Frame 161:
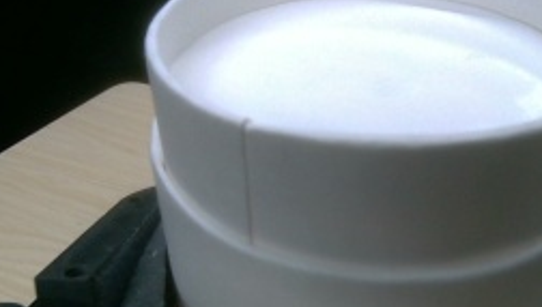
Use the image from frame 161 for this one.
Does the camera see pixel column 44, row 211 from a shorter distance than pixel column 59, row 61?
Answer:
Yes
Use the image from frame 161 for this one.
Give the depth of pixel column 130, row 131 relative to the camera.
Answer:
18.5 inches
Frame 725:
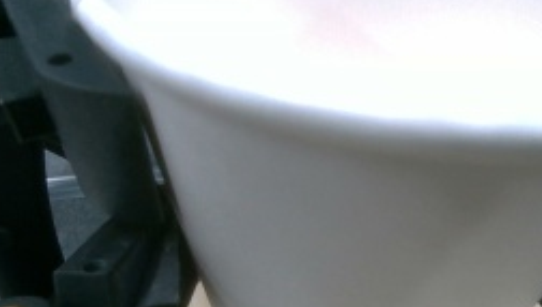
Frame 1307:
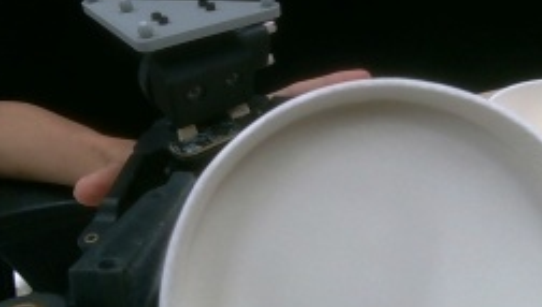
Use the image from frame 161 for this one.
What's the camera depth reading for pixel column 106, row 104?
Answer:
20.5 inches
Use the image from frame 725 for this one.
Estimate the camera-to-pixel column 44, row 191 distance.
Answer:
14.5 inches
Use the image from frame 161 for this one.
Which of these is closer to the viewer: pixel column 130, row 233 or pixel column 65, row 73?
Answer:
Pixel column 130, row 233
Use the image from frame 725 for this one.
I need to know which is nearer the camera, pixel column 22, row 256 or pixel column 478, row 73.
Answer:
Pixel column 478, row 73
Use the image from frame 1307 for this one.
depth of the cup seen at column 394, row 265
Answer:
2.9 inches
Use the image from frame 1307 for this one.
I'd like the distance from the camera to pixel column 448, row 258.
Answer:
2.9 inches
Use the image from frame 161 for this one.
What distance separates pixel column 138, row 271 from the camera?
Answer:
3.0 inches
